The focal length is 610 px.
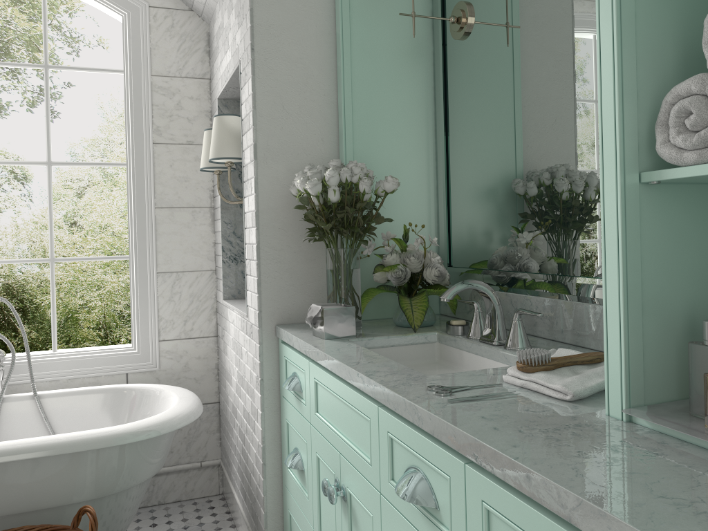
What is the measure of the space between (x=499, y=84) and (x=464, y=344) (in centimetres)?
94

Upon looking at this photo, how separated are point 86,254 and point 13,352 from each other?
5.32 meters

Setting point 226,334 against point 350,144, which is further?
point 226,334

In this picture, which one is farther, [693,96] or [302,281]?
[302,281]

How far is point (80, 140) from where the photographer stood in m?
8.00

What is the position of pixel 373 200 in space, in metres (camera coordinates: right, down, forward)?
(0.08, -0.16, 2.55)

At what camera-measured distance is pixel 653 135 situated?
1136 millimetres

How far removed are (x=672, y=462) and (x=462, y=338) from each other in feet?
3.72

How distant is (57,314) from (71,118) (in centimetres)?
254

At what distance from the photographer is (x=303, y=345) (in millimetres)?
2068

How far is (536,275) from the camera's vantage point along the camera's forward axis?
202 cm

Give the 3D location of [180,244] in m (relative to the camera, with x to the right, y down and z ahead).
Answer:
(-0.99, 0.03, 3.50)

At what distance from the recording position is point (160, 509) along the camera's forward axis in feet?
11.1

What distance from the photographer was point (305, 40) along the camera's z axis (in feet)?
8.24

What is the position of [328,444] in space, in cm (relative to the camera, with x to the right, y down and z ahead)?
(-8, 62, 186)

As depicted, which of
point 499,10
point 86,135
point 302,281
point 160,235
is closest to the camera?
point 499,10

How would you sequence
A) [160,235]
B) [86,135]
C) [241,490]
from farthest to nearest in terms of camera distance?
1. [86,135]
2. [160,235]
3. [241,490]

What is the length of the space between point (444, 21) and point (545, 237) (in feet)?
3.63

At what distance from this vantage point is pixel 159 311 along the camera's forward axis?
3461mm

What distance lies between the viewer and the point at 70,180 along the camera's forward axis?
795cm

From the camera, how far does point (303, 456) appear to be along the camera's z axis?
7.08 feet

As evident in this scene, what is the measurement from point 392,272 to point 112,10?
2.32 metres

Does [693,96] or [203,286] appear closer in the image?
[693,96]
